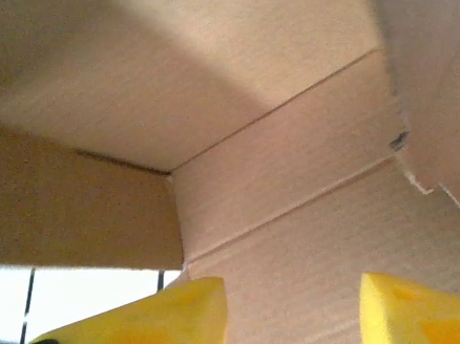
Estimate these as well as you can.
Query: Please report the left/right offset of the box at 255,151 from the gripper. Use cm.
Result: 1.5 left
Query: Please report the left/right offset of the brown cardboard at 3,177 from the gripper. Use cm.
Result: 9.0 left
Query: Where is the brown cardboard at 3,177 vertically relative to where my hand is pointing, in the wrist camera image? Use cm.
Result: 0.5 up
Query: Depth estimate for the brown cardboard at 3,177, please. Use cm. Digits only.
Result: 13.0
